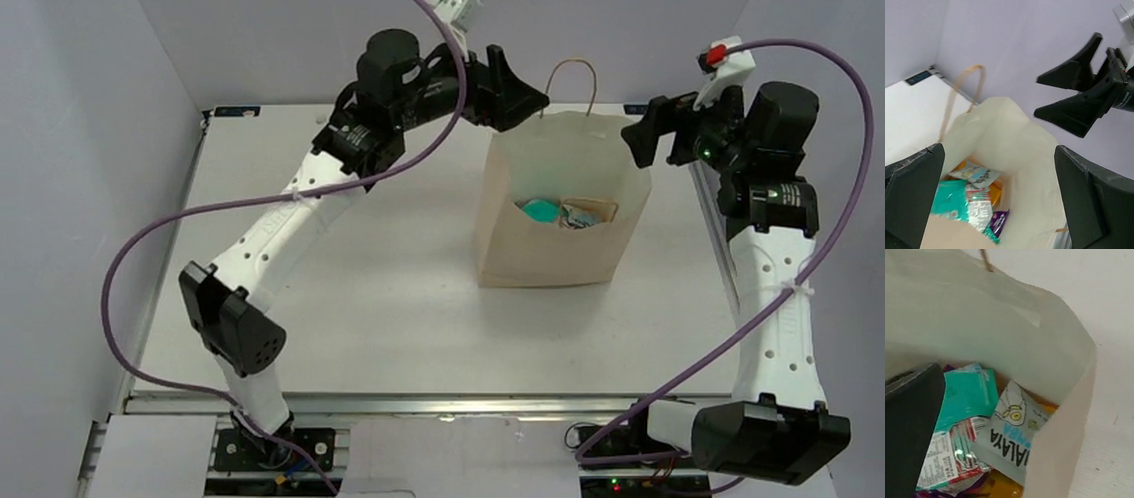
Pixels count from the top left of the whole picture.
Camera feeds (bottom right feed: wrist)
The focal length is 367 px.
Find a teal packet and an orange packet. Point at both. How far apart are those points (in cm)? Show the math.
Teal packet: pixel (965, 394), depth: about 39.6 cm
Orange packet: pixel (999, 493), depth: about 39.9 cm
Offset in the image plane: about 11.4 cm
Depth offset = 39.9 - 39.6 = 0.3 cm
Total distance = sqrt(offset in the image plane^2 + depth offset^2) = sqrt(11.4^2 + 0.3^2) = 11.4 cm
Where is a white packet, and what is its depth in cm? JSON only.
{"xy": [1012, 427], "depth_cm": 37.9}
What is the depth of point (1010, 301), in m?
0.260
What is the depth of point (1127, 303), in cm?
56.8
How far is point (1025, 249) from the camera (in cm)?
61.2
